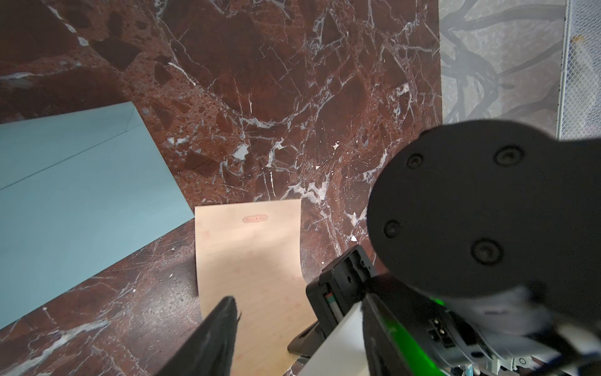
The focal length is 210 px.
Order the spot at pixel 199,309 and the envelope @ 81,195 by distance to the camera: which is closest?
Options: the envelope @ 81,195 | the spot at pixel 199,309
the envelope @ 81,195
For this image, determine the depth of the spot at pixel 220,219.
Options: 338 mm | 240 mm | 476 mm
240 mm
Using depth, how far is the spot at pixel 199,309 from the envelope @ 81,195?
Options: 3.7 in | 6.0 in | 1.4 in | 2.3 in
6.0 in
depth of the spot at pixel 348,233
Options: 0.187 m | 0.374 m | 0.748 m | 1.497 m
0.374 m
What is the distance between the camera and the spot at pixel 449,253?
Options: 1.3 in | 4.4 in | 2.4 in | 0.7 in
2.4 in
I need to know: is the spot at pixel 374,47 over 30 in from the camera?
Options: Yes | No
No
